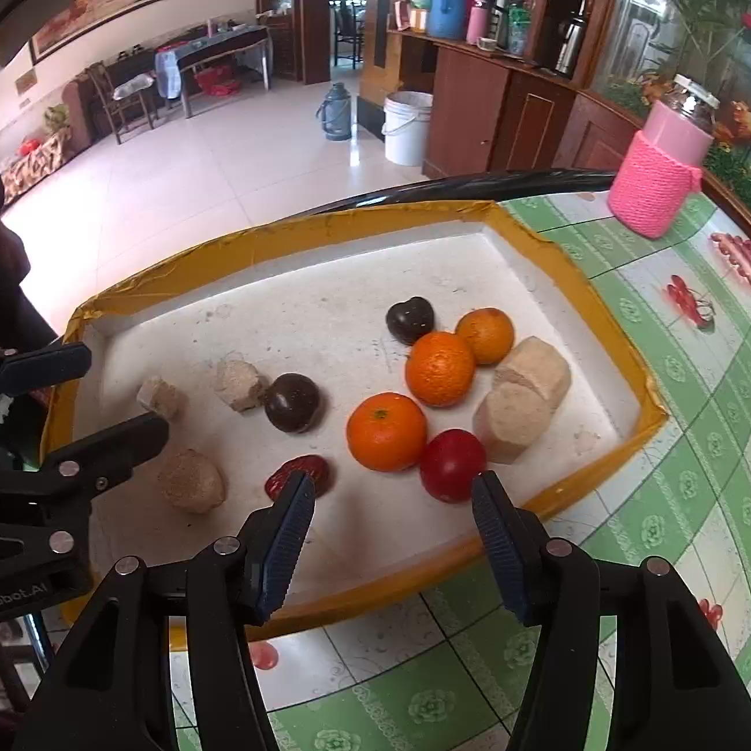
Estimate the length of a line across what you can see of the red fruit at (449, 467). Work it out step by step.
Real span ≈ 3.1 cm
Edge pixels: (433, 497), (469, 432)
Span in pixels = √((469 - 433)² + (497 - 432)²) = 74 px
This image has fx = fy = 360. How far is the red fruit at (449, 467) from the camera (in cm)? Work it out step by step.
Depth = focal length × real span / span in pixels = 360 × 3.1 / 74 = 15.1 cm
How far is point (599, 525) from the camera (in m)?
0.152
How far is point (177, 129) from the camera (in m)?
1.955
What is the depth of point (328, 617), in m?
0.093
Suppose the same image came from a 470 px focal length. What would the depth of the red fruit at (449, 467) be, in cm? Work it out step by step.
Depth = focal length × real span / span in pixels = 470 × 3.1 / 74 = 19.7 cm
